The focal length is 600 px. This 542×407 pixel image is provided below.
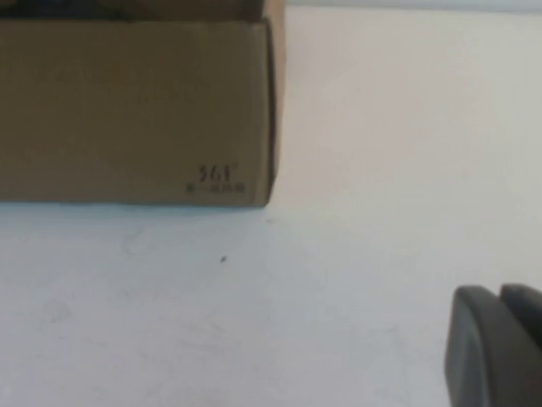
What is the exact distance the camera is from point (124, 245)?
1.181 ft

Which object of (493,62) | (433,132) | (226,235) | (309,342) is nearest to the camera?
(309,342)

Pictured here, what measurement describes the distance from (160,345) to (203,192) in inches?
4.35

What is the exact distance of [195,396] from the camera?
0.272m

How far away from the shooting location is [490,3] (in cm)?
71.7

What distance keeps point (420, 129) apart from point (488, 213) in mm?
113

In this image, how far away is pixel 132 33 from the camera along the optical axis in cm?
30.8

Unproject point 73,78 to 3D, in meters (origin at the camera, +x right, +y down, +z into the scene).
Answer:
(-0.106, -0.067, 0.326)

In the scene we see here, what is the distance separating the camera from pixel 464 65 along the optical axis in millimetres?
590

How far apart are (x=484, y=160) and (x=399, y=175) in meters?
0.069

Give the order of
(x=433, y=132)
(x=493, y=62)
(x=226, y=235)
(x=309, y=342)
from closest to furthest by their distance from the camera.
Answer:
(x=309, y=342) < (x=226, y=235) < (x=433, y=132) < (x=493, y=62)

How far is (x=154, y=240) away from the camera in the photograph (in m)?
0.364

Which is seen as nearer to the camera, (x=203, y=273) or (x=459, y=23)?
(x=203, y=273)

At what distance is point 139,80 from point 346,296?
0.525ft

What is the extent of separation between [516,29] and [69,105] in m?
0.519

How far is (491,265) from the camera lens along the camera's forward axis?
351 mm

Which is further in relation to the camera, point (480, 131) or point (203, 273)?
point (480, 131)

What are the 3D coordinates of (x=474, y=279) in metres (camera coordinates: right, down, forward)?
(0.113, 0.042, 0.341)

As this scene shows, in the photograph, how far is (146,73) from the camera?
321mm

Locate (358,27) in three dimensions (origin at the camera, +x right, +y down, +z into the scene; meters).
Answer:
(0.096, -0.192, 0.673)

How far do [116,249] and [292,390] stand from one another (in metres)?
0.142

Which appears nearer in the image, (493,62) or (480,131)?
(480,131)

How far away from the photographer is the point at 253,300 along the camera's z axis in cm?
32.3
